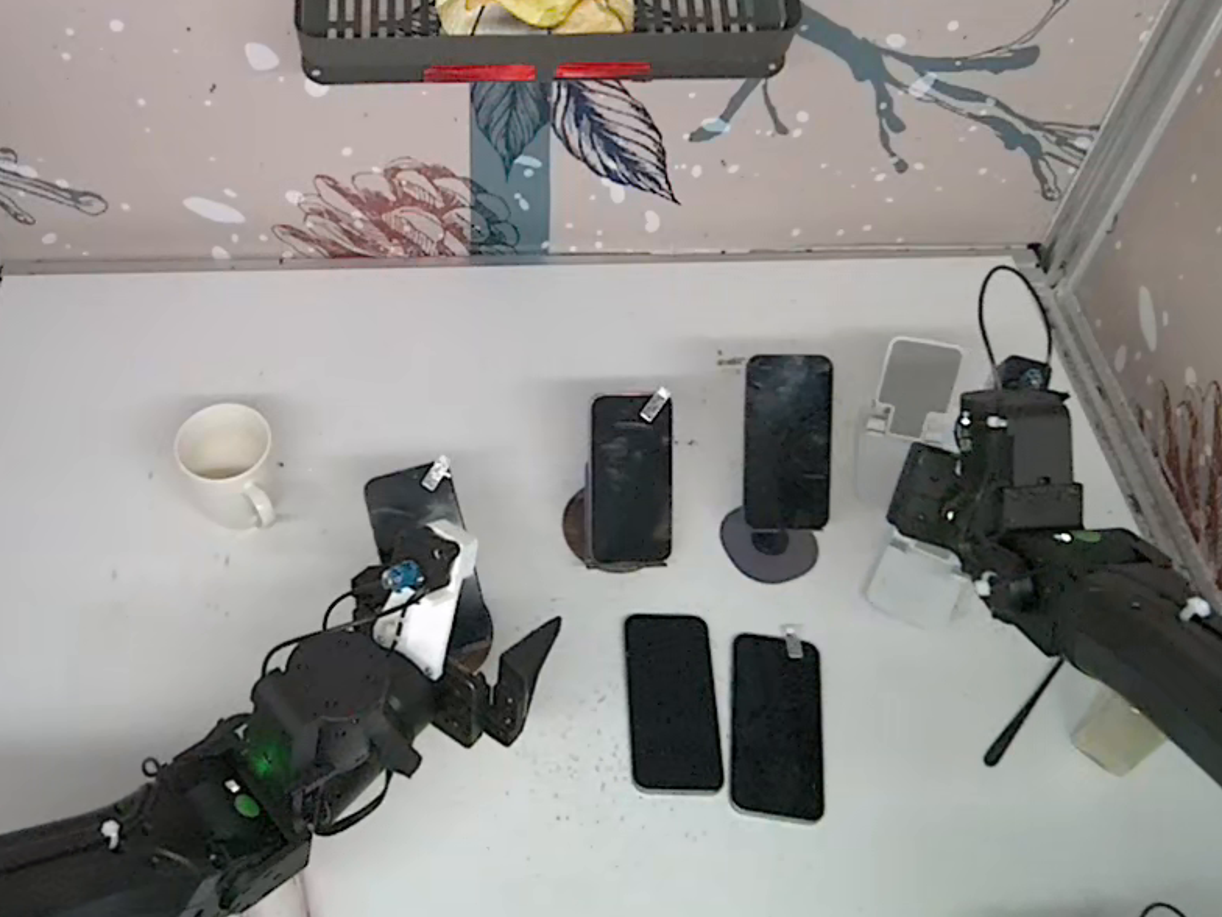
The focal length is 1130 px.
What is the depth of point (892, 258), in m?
1.270
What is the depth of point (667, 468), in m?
0.951
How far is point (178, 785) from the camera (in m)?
0.622
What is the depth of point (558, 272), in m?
1.265
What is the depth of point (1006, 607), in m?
0.654
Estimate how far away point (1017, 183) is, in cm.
121.4
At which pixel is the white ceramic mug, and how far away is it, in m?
(223, 448), 1.002 m
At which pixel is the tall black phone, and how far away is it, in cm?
(787, 460), 94.3 cm
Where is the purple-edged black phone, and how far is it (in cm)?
(630, 459), 95.7 cm
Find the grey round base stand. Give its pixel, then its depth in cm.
(773, 554), 100.4 cm
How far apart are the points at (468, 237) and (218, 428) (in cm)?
40.9
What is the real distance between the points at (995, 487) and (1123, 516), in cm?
42.3
